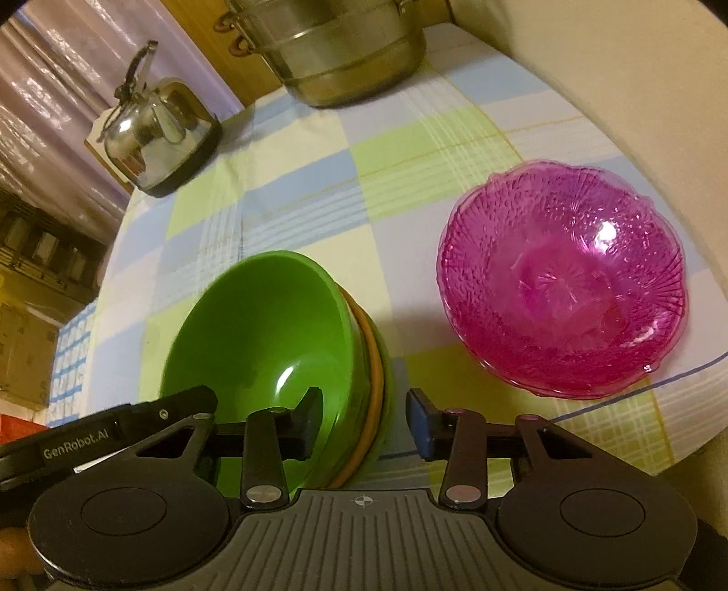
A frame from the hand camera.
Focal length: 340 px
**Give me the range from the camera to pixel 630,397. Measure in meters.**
Approx. 0.178 meters

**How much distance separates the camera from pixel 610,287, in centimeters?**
Approx. 20.1 centimeters

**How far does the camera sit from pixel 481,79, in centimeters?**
Approx. 37.8 centimeters

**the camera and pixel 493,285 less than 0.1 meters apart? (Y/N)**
N

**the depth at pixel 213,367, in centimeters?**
Approx. 19.3 centimeters

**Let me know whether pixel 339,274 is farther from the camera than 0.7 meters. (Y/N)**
N

